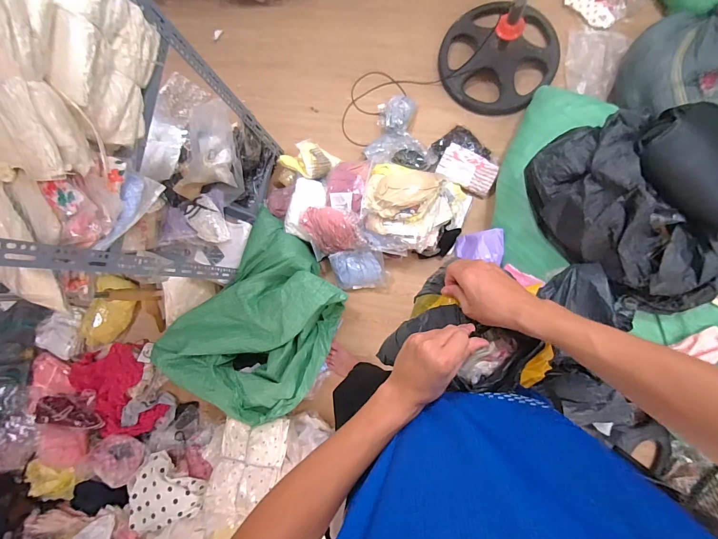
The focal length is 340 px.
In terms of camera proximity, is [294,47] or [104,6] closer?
[104,6]

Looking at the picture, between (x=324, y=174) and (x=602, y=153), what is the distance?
35.43 inches

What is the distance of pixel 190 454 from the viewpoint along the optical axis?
134.9 cm

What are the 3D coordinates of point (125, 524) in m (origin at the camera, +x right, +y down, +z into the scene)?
(-0.862, 0.939, 1.271)

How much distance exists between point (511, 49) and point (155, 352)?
1783 millimetres

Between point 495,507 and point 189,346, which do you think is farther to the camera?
point 189,346

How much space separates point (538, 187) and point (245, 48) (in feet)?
4.656

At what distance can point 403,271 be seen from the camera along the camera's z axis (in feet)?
4.635

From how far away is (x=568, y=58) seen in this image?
1.376 m

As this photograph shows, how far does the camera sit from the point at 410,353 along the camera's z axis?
412 millimetres

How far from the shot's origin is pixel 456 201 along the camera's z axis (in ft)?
4.282

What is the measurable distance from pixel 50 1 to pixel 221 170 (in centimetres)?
71.9

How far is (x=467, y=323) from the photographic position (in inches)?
18.36

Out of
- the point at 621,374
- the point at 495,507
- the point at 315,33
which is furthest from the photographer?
the point at 315,33

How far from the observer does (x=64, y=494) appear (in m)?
1.384

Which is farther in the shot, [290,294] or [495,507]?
[290,294]

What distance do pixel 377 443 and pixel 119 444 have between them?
1495 mm

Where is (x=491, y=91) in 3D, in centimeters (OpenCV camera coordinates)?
(52.8, -71.1, 137.7)

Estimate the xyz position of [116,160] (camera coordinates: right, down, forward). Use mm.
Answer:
(-499, -225, 710)

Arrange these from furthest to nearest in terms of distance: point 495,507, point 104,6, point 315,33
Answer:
point 315,33 > point 104,6 > point 495,507

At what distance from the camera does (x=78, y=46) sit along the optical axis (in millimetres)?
611

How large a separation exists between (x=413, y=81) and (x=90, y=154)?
121.4cm

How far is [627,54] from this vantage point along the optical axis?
4.295 ft
